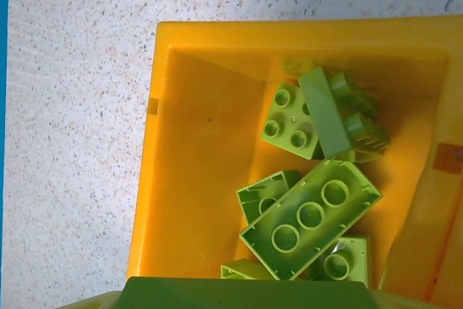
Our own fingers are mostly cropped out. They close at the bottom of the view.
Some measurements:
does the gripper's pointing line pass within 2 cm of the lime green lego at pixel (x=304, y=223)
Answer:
No.
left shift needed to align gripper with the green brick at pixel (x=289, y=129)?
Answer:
No.
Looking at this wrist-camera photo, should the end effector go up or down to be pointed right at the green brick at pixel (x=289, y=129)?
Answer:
Up.
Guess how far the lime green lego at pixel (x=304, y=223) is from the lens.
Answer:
15.6 cm.
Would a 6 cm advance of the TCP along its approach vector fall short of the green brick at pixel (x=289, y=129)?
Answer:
Yes.
